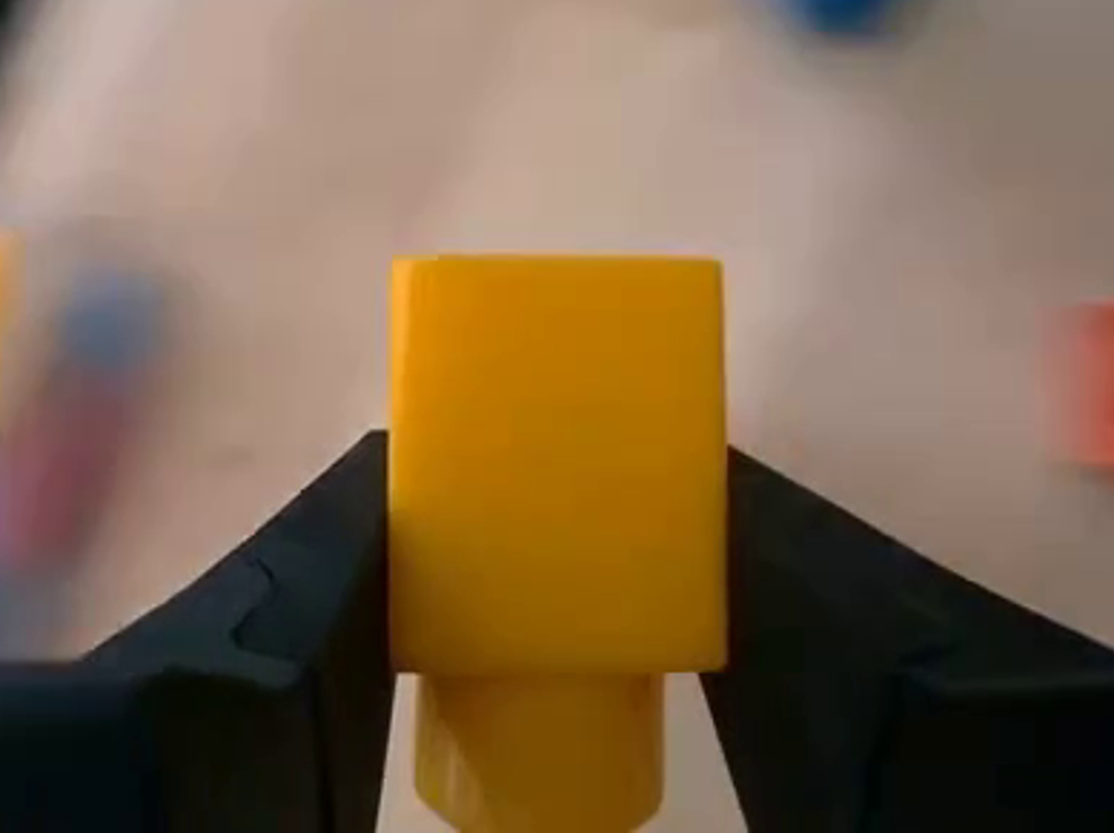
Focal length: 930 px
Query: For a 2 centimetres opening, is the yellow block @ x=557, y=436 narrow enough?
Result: no
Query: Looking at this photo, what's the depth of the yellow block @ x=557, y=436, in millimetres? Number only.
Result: 83
